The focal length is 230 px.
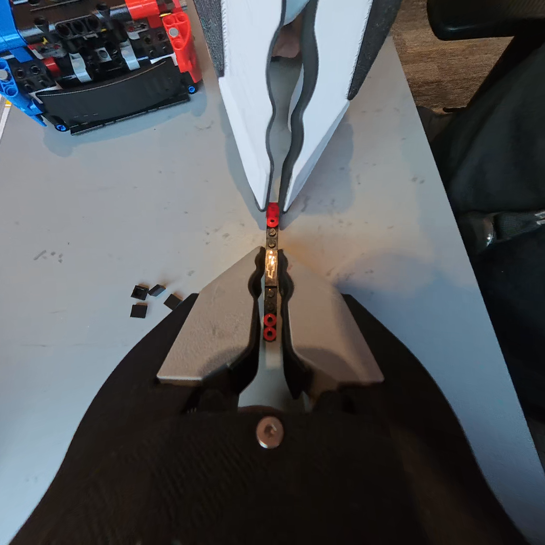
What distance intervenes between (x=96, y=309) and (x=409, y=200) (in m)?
0.22

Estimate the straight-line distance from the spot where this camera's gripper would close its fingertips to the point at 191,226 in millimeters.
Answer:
58

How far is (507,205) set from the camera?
15.6 centimetres

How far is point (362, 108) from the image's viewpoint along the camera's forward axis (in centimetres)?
18.1

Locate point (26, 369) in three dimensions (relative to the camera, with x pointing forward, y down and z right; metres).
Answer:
(0.134, 0.057, -0.145)

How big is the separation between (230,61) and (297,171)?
2.14 inches

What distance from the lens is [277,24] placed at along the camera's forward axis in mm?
95

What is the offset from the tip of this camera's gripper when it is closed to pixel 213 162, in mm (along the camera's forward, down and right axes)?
(14, -65, -43)

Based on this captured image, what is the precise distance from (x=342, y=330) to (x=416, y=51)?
62.95 inches

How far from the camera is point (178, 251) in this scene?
0.15 m

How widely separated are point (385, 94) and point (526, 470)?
0.887 feet

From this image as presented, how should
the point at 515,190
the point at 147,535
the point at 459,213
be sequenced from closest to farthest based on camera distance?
1. the point at 147,535
2. the point at 515,190
3. the point at 459,213

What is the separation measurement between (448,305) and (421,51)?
60.28 inches

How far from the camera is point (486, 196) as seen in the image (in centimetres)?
16.5

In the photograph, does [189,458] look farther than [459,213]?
No

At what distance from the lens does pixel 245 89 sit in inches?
4.10

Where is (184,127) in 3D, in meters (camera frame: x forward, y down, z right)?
(0.171, -0.109, -0.066)

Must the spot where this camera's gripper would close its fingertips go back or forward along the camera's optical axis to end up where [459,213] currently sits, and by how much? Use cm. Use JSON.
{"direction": "forward", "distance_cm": 2.6}

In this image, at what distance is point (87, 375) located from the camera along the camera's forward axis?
135mm

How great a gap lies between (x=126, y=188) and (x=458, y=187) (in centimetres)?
25.0

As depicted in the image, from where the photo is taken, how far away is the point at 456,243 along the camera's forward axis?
16.1cm

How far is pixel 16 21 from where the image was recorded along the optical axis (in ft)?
0.40

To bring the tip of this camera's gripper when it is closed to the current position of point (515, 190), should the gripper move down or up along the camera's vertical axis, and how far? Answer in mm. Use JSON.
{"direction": "up", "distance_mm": 39}

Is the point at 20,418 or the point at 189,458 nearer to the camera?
the point at 189,458

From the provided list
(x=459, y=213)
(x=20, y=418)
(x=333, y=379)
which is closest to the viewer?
(x=333, y=379)

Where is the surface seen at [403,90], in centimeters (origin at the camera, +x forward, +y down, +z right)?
(18.6, -14.8, 10.6)

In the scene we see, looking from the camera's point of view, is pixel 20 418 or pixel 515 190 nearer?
pixel 20 418
